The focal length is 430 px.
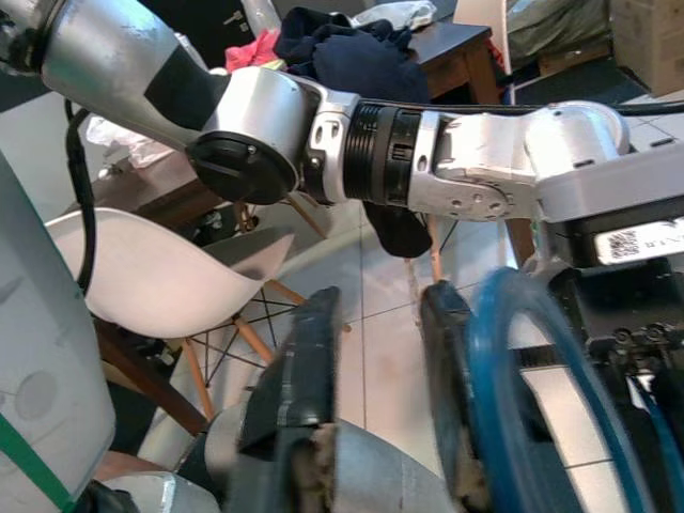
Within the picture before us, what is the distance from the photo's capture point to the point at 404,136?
25.0 centimetres

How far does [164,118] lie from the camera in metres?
0.245

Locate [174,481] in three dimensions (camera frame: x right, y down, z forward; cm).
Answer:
(-12.3, 16.8, 30.9)

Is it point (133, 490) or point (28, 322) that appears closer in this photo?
point (28, 322)

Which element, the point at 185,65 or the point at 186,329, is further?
the point at 186,329

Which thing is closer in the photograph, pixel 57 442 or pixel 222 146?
pixel 57 442

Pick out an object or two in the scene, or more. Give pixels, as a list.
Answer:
- blue hanger (509, 363)

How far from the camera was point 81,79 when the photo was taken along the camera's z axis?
22.6 cm

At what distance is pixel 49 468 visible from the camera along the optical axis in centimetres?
19.5

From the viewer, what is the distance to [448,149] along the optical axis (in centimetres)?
24.6

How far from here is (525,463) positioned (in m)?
0.069

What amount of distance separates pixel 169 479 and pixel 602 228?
326 mm

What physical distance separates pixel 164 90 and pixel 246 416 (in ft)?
0.727

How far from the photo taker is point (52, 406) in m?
0.197

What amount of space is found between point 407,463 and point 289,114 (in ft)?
1.067

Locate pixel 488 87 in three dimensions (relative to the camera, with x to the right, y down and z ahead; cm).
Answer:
(30.8, -34.9, 90.2)

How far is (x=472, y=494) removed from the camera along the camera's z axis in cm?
6.9

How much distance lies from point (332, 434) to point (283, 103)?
227mm
